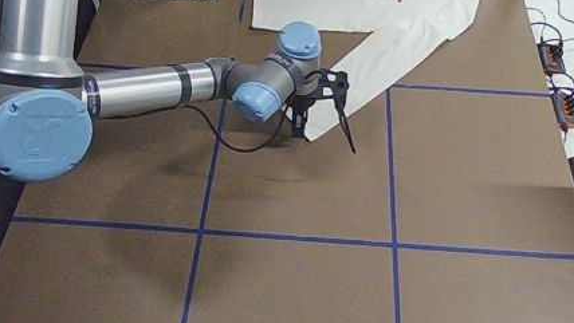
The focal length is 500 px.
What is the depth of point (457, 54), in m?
1.299
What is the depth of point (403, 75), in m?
1.256
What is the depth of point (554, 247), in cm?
100.0
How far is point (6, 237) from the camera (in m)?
1.016
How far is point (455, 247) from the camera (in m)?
1.004
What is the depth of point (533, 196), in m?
1.067
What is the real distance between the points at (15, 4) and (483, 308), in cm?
92.3
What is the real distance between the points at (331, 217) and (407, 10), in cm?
63.9
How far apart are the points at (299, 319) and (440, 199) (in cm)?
38.6
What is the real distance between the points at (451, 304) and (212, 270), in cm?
46.4
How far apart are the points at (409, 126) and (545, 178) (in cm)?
31.0
